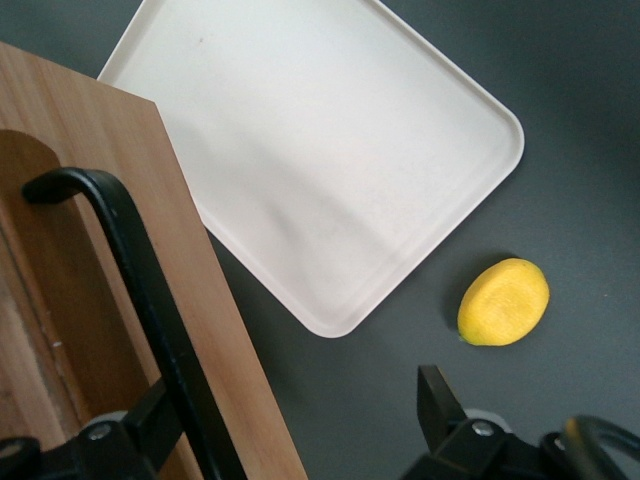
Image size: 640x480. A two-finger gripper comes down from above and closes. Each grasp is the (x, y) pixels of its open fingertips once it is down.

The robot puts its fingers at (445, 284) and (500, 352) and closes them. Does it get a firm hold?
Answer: Yes

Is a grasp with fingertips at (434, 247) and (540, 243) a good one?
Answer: No

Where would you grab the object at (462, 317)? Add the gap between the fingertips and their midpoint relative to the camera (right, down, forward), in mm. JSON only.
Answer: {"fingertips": [[447, 300], [553, 293]], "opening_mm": 88, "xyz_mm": [153, 50, 339]}

